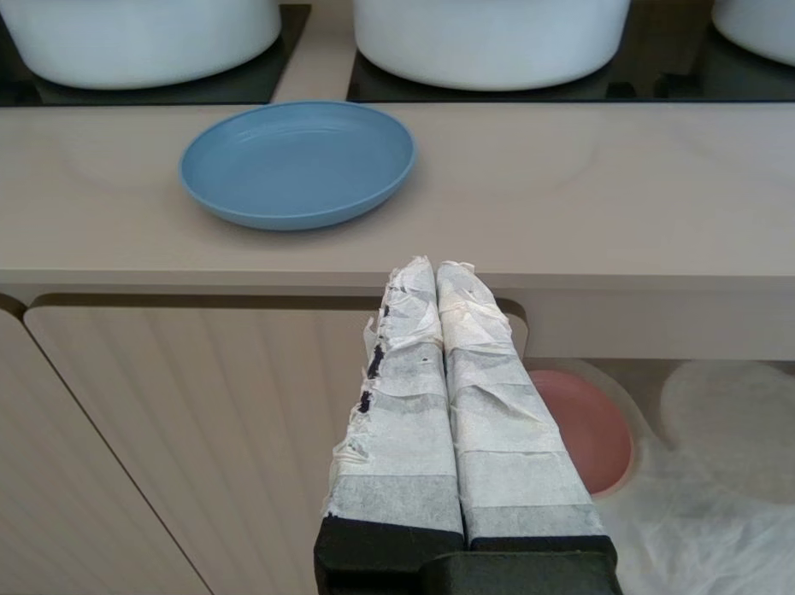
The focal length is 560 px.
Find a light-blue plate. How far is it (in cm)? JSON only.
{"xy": [297, 163], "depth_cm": 50.3}
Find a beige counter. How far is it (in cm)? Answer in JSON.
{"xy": [609, 189], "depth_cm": 47.2}
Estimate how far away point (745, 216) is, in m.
0.442
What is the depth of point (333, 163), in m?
0.499
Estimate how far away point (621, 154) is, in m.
0.511
